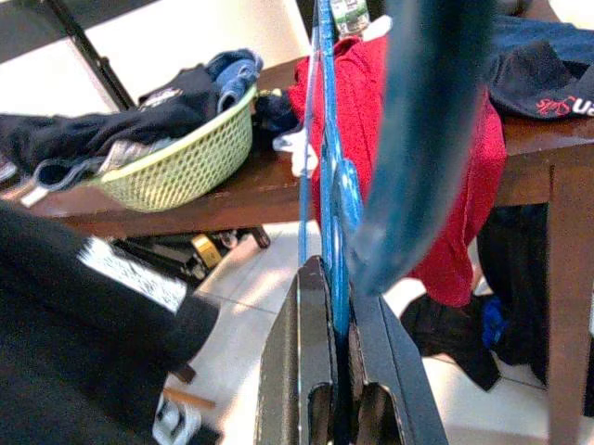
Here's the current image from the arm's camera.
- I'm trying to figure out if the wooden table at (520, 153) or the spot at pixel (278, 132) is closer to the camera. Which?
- The wooden table at (520, 153).
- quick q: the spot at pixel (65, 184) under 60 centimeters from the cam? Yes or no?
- Yes.
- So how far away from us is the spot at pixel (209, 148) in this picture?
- ~46.1 centimeters.
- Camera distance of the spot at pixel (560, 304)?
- ~44.9 centimeters.
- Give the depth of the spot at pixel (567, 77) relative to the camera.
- ~36.0 centimeters.
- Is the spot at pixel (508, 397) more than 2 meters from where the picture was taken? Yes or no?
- No.
